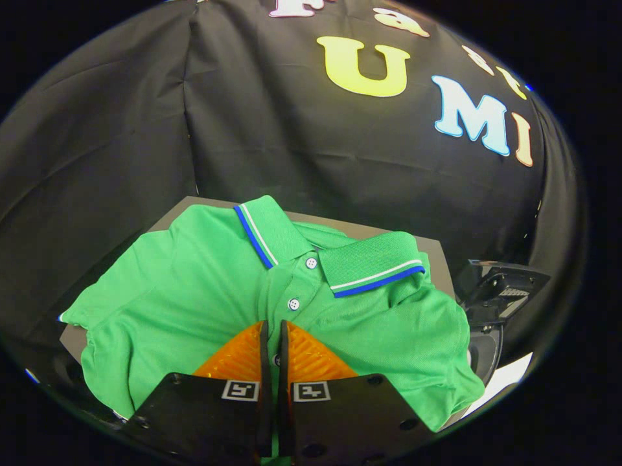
Which is at less depth: the green polo shirt near column 184, row 304 or the grey board near column 440, row 259? Answer in a sentence. Pretty sure it's the green polo shirt.
Is pixel column 166, row 265 at a shallower depth than pixel column 405, row 305? No
Please tell me whether pixel column 410, row 178 or pixel column 210, row 236 is farther from the camera. Tell me briefly. Pixel column 410, row 178, by depth.
Depth reading at pixel column 217, row 261, in mm? Tell me briefly. 188 millimetres from the camera.
What's the range from the camera to pixel column 417, row 226, in mm? Tell me briefly. Looks like 812 millimetres.
Work out how far pixel column 444, row 211 is from the camera's viewpoint. Answer in mm. Tell me briefly. Maybe 746 millimetres.
